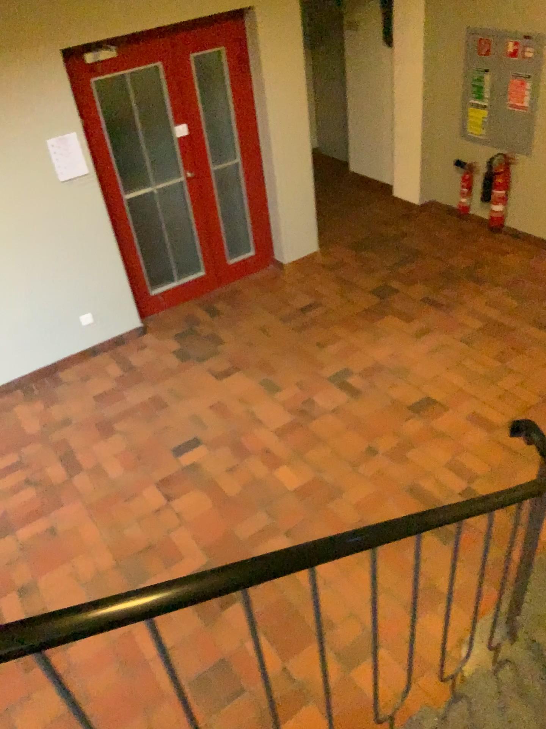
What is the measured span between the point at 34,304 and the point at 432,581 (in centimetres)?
336

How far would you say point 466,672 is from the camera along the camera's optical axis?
2.26 metres

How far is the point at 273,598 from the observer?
3.06 meters

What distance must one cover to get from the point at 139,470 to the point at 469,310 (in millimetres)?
2908

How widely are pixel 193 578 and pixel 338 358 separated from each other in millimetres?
3585

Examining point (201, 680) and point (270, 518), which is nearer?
point (201, 680)

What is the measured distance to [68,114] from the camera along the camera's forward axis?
408 centimetres

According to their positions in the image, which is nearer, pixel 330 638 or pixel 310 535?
pixel 330 638

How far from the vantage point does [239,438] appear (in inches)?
159

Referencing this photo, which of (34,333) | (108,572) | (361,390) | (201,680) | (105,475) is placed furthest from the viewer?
(34,333)

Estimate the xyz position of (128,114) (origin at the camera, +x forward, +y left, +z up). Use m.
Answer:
(4.64, 1.10, 1.85)

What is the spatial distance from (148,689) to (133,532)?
924 millimetres

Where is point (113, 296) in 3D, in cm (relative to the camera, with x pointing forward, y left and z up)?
(494, 128, 49)

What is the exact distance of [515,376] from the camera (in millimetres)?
4199

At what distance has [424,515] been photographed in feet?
4.51

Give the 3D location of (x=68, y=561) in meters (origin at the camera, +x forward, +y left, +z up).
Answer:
(3.38, 1.13, -1.13)

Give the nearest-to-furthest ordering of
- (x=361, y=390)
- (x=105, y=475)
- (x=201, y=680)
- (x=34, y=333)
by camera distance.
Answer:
1. (x=201, y=680)
2. (x=105, y=475)
3. (x=361, y=390)
4. (x=34, y=333)

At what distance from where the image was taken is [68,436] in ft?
13.9

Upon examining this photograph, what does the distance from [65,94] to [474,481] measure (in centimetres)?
357

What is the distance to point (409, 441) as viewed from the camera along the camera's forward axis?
381 cm

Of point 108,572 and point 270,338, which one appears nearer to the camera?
point 108,572

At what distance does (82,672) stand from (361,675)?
1.30 m

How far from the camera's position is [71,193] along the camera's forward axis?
434cm
